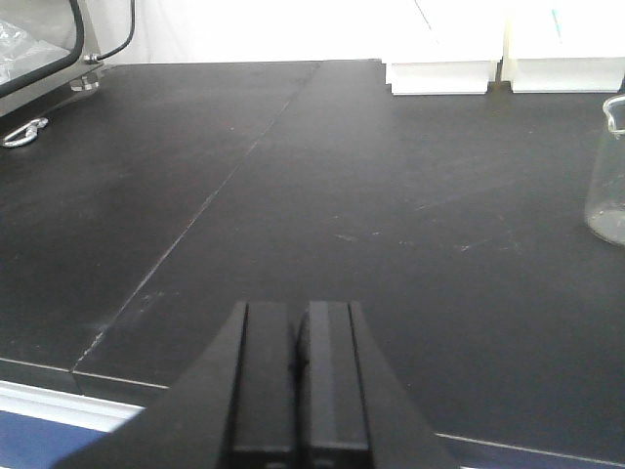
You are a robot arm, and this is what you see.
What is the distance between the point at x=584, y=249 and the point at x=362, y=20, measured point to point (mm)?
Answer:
Around 643 mm
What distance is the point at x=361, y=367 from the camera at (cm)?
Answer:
Around 8.8 cm
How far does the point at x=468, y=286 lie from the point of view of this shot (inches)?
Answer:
Around 13.5 in
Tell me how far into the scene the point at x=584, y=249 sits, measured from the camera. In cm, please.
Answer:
Around 36.5 cm
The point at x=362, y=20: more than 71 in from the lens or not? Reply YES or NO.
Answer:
NO
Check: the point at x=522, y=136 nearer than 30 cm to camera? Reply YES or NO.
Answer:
NO
